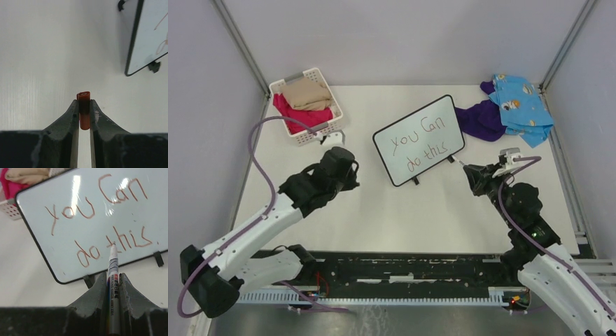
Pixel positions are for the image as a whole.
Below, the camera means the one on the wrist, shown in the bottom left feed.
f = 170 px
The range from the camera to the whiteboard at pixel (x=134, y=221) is 12.6 in.
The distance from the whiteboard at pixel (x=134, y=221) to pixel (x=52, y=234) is 6.6 in.
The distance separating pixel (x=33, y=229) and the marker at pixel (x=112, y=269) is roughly 10.1 in.
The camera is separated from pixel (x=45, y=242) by 14.8 in.
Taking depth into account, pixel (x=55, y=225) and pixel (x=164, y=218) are 8.5 in apart.
